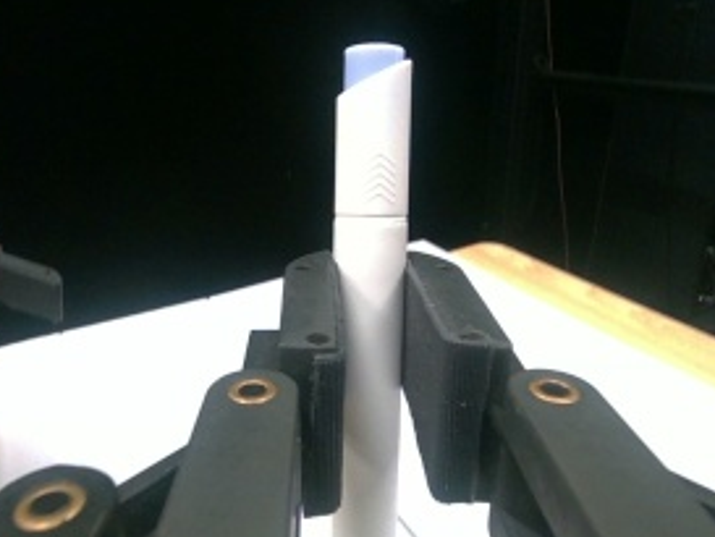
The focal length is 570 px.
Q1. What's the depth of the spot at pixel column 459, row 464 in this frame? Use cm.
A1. I'd say 8.0 cm.

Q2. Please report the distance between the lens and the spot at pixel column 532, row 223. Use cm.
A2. Looks like 148.7 cm.

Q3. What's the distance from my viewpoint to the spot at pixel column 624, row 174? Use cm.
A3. Maybe 153.3 cm.

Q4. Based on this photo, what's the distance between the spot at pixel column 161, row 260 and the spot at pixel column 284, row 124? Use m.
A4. Best guess: 0.293 m.

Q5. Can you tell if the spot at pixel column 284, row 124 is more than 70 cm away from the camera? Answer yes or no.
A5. Yes.

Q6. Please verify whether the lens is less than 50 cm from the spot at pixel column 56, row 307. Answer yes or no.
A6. Yes.

